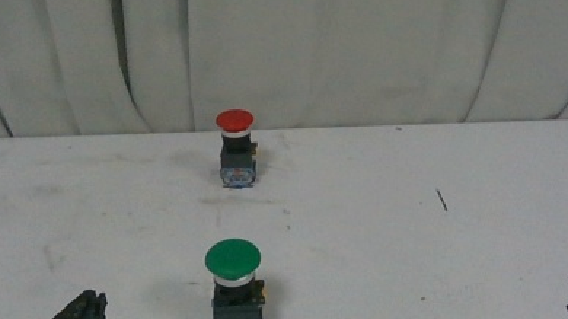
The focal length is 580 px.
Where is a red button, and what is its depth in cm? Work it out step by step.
Location: (232, 120)
Edges: (216, 120), (252, 120)
Size in pixels = 252 - 216 = 36 px
Real size ≈ 3.6 cm
Depth = focal length * real size / size in pixels = 580 * 3.6 / 36 = 58.0 cm
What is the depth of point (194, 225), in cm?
55.2
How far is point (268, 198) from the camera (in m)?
0.584
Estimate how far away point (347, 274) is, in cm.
48.6
